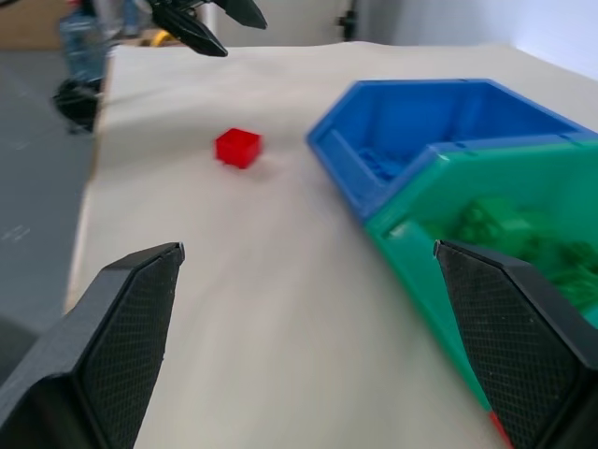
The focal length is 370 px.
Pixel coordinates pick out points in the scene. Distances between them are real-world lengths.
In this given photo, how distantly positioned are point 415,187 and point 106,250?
0.696ft

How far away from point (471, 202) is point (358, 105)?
0.13 meters

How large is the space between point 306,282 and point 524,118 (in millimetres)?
229

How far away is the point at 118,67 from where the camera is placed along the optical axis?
0.53 meters

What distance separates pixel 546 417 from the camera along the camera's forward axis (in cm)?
6.1

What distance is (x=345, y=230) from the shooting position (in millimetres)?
288

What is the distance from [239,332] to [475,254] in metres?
0.16

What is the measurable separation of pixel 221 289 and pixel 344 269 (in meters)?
0.08

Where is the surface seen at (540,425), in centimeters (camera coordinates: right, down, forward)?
(4.2, 3.4, 6.2)

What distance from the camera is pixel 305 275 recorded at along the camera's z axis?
0.25m

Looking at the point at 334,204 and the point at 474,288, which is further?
the point at 334,204

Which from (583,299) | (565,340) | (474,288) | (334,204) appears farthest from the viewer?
(334,204)

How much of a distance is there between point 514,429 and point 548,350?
0.75 inches

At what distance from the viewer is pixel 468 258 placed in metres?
0.09

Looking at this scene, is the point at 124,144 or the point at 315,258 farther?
the point at 124,144

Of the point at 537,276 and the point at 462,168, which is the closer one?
the point at 537,276

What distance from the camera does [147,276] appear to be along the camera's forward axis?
0.253 ft

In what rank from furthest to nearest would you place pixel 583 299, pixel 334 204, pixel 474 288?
pixel 334 204, pixel 583 299, pixel 474 288

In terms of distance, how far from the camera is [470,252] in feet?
0.29

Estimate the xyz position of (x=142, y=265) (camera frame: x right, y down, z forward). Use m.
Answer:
(-0.032, 0.009, 0.078)

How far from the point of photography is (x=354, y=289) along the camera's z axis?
9.53 inches

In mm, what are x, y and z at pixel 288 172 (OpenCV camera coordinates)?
(-6, -49, 350)

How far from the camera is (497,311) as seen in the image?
0.07 meters
